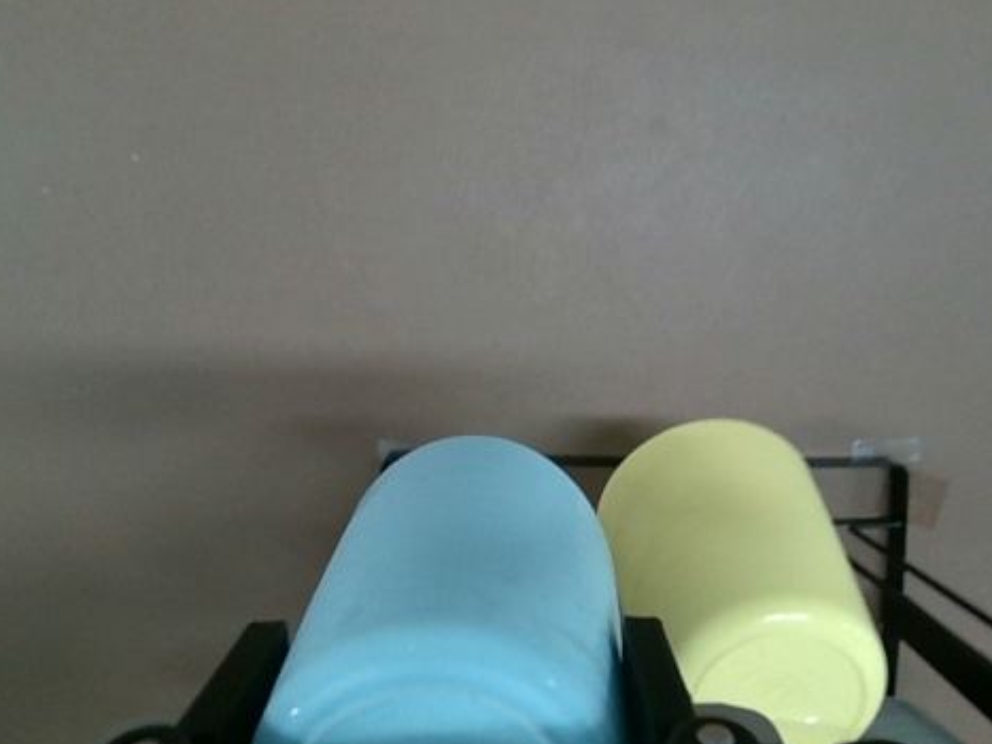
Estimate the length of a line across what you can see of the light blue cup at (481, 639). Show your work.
True size ≈ 5.4 cm
Opposite edges: (296, 639), (617, 639)
Size in the image = 617 - 296 = 321 px
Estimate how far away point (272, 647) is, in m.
0.15
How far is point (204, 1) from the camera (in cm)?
33.9
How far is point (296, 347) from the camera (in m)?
0.35
